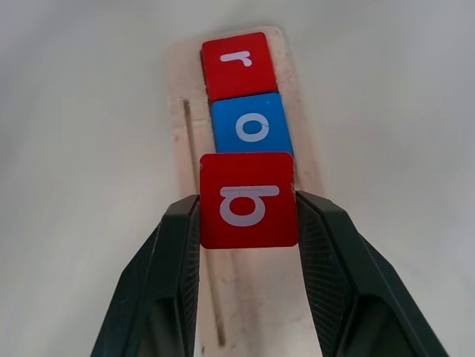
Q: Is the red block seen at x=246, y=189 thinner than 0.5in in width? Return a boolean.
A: false
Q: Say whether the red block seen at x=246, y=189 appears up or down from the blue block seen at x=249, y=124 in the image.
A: down
